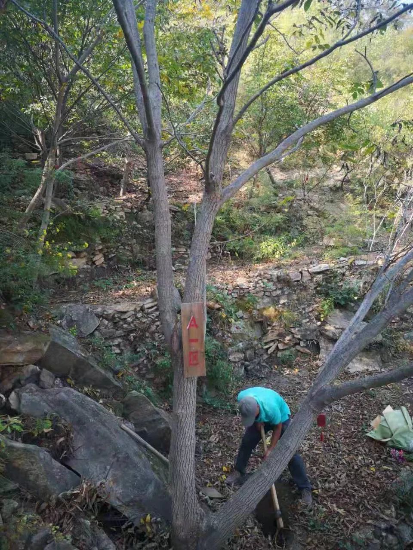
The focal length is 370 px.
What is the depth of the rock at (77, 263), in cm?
676.6
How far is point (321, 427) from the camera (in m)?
3.46
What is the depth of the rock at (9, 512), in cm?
254.3
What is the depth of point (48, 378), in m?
3.82
